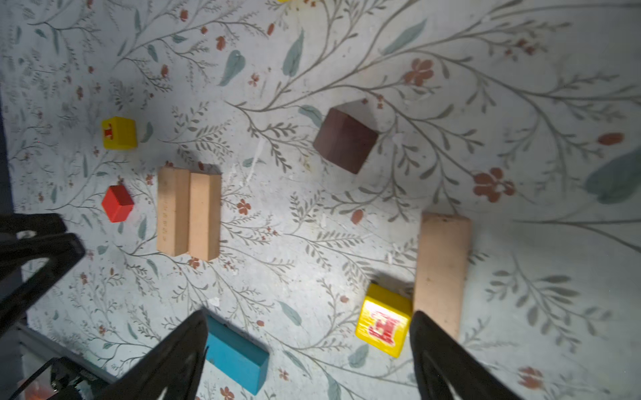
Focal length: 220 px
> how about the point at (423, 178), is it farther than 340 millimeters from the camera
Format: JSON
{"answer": false}
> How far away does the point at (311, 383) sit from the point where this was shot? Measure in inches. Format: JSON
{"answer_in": 7.4}
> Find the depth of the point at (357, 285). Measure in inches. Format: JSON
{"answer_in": 6.5}
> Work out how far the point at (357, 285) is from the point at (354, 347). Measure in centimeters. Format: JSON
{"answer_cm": 4.6}
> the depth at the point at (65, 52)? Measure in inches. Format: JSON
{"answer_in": 12.2}
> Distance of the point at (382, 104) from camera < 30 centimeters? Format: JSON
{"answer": true}
